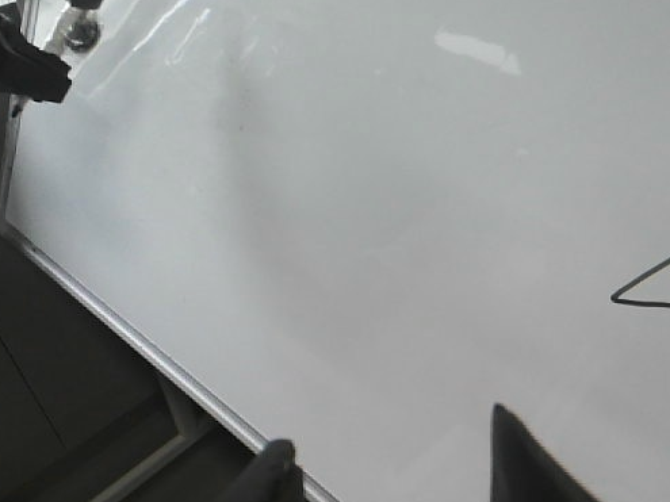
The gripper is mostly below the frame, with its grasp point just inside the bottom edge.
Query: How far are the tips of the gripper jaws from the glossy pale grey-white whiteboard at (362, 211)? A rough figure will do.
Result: About 14 inches.
